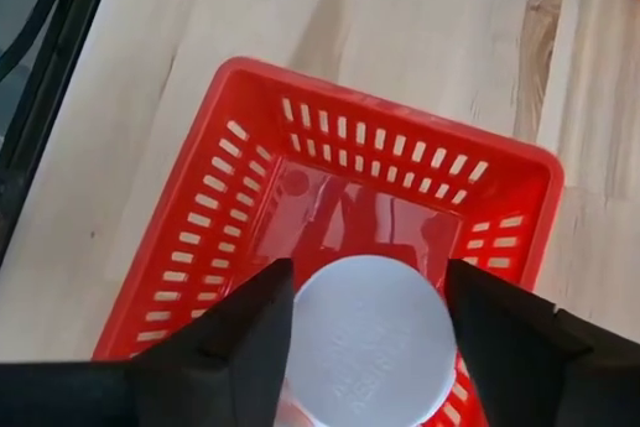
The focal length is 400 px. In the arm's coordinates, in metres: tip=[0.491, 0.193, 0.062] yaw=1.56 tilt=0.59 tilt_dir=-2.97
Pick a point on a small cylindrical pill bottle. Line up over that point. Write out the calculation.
Small cylindrical pill bottle: pixel (370, 342)
Spot straight below the gripper: (376, 273)
Gap right in the image ≈ 0.000 m
Gap up in the image ≈ -0.014 m
Image right, in the arm's axes = (cos(yaw), sin(yaw)) = (cos(1.56), sin(1.56)) = (0.011, 1.000)
Image up, in the arm's axes = (-sin(yaw), cos(yaw)) = (-1.000, 0.011)
Move = gap right · image right + gap up · image up = 0.000 · (0.011, 1.000) + (-0.014) · (-1.000, 0.011) = (0.014, 0.000) m
Goal = tip + move = (0.491, 0.193) + (0.014, 0.000) = (0.505, 0.193) m
Distance to move = √(0.014² + 0.000²) = 0.014 m
Lined up already (within 0.02 m)? 0.014 < 0.02, so yes
